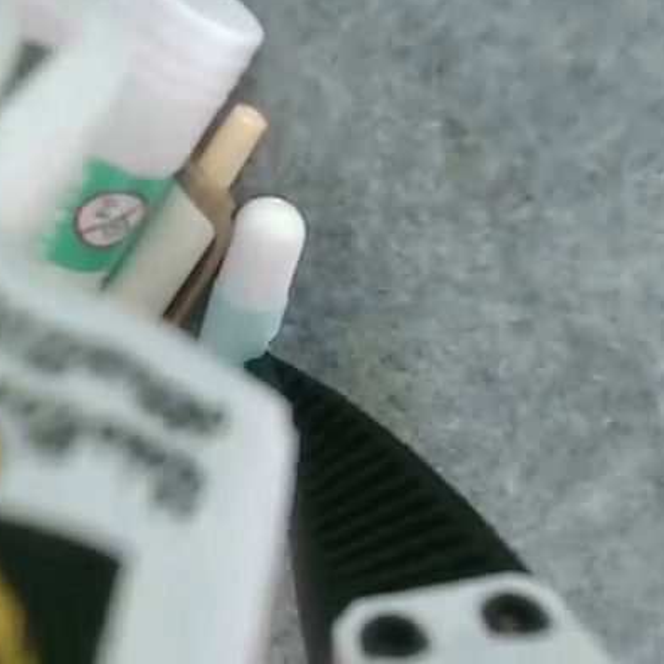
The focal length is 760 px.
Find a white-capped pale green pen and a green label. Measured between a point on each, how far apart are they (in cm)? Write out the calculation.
White-capped pale green pen: at (263, 251), depth ≈ 10.7 cm
Green label: at (106, 214), depth ≈ 9.8 cm
Offset across the image ≈ 2.1 cm
Depth offset = 10.7 − 9.8 = 0.9 cm
Straight-line distance = √(offset across the image² + depth offset²) = √(2.1² + 0.9²) = 2.3 cm
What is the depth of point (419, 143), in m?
0.10
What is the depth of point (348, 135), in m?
0.10
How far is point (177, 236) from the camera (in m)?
0.10
